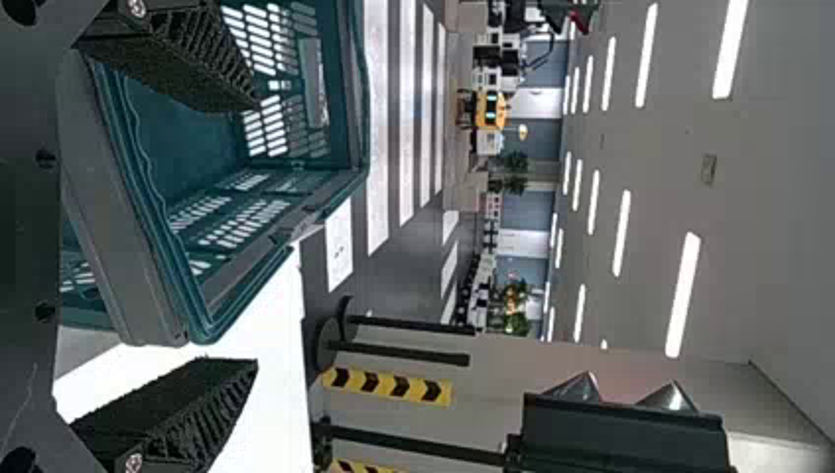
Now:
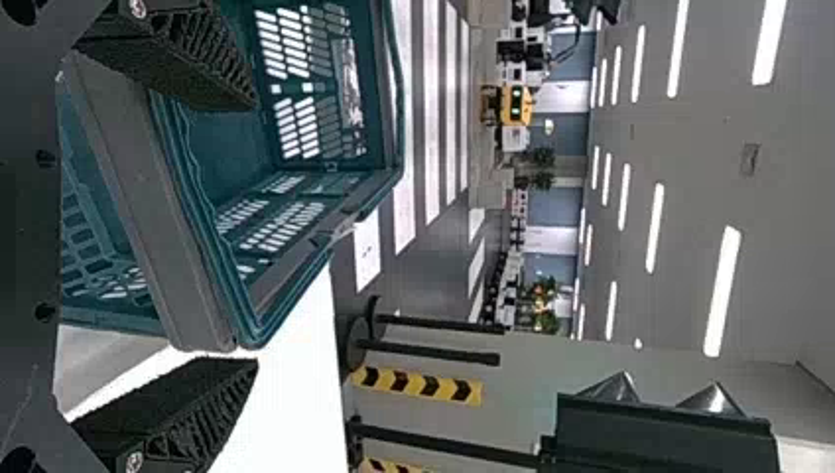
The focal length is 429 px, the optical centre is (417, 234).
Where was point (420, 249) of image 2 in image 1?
[392, 250]
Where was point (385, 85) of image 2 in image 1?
[350, 85]
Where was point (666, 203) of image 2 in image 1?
[633, 209]
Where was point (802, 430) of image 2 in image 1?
[753, 426]
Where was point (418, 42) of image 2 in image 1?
[395, 45]
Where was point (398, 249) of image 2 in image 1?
[371, 250]
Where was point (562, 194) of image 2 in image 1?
[534, 198]
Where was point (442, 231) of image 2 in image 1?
[415, 233]
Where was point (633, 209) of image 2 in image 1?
[601, 214]
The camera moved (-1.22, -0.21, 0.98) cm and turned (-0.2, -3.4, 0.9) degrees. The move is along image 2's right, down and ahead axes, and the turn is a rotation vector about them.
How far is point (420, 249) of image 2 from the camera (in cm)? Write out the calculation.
Same point in image 1: (392, 250)
Lens distortion: small
Without the rotation = (392, 250) rotated by (0.2, 3.4, -0.9) degrees = (418, 249)
Shift in x = 418 − 420 = -2 px, too small to triangulate
Depth by eye ≈ 402.2 cm
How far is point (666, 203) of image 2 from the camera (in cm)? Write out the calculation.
Same point in image 1: (633, 209)
Lens distortion: small
Without the rotation = (633, 209) rotated by (0.2, 3.4, -0.9) degrees = (666, 203)
Shift in x = 666 − 666 = 0 px, too small to triangulate
Depth by eye ≈ 551.8 cm
